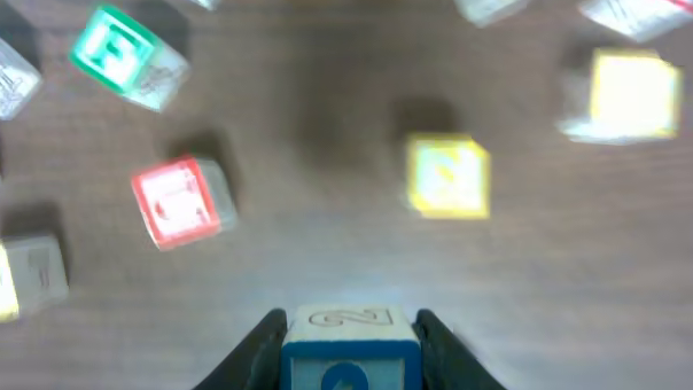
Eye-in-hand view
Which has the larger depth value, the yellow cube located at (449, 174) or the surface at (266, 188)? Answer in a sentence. Checking the yellow cube located at (449, 174) against the surface at (266, 188), the farther from the camera turns out to be the surface at (266, 188).
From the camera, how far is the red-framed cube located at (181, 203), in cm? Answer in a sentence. The distance from the camera to the red-framed cube located at (181, 203) is 15.9 centimeters.
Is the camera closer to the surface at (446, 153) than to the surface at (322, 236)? yes
